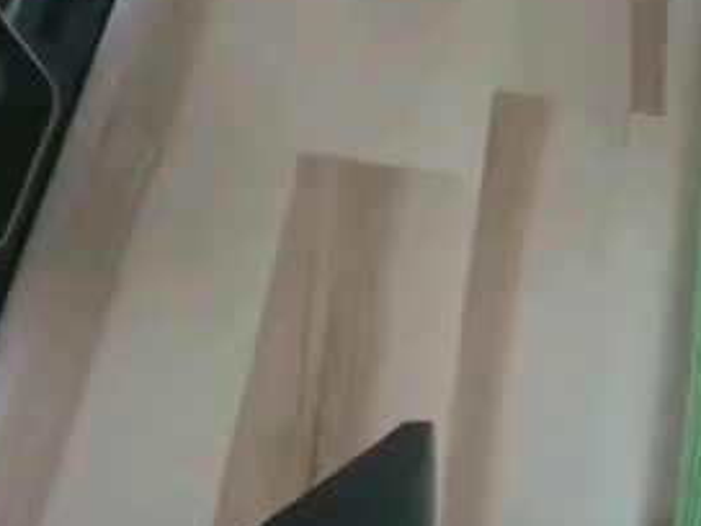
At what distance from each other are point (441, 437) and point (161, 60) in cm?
11.7

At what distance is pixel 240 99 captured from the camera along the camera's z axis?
0.21 metres

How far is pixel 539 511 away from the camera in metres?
0.17

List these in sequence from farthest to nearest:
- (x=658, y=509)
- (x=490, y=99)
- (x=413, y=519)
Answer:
(x=490, y=99), (x=658, y=509), (x=413, y=519)

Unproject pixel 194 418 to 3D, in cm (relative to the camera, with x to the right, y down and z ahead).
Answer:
(-3.1, 3.2, 18.0)

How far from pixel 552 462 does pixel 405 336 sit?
4.2cm

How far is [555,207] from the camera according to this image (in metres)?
0.20

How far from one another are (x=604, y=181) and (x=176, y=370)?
4.21 inches

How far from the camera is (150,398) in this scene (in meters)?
0.18

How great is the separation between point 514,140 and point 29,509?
0.433 ft

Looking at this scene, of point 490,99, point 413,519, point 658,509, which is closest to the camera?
point 413,519

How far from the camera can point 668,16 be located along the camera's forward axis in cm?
21.7

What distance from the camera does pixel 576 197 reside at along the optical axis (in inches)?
7.71

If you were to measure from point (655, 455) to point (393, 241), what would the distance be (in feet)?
0.25

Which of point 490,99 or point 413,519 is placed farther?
point 490,99

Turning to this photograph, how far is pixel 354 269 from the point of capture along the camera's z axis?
192 mm

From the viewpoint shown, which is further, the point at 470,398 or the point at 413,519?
the point at 470,398

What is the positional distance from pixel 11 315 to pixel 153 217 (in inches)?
1.41

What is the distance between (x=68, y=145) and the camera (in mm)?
211

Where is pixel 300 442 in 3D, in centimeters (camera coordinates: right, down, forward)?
(-1.0, 3.7, 17.6)

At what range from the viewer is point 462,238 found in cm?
19.3

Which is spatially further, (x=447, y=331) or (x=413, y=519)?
(x=447, y=331)

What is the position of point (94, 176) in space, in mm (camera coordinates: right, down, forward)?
(-57, -19, 207)
